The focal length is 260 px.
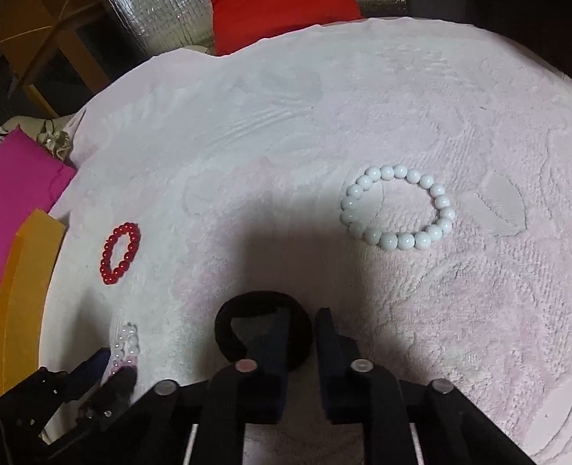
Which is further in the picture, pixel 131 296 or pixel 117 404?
pixel 131 296

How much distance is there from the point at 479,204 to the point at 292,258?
0.395 feet

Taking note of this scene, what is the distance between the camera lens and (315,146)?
191 mm

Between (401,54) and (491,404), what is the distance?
0.346 meters

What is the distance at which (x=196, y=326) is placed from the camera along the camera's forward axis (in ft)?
0.483

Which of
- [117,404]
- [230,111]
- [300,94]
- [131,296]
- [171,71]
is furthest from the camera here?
[171,71]

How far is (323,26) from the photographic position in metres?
0.392

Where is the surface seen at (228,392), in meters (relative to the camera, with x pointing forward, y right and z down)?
(0.064, -0.017, 0.045)

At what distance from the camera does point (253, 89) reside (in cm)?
29.0

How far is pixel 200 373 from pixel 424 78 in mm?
310

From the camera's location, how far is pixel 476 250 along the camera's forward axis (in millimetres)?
117

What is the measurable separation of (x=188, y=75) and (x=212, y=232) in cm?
44.7

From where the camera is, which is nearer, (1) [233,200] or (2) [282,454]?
(2) [282,454]

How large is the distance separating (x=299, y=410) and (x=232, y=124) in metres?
0.251

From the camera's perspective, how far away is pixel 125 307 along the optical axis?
0.585 feet

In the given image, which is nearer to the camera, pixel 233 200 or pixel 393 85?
pixel 233 200

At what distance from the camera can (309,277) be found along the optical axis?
14.0 cm

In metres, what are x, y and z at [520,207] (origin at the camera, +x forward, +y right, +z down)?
(0.116, 0.146, -0.018)

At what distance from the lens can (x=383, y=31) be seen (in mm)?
302

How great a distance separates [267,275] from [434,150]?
5.58 inches

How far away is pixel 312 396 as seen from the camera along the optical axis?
0.107 m

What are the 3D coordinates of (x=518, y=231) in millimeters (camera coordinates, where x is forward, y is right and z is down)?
(111, 136, -3)

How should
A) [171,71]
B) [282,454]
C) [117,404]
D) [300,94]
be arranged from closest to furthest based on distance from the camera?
[282,454]
[117,404]
[300,94]
[171,71]
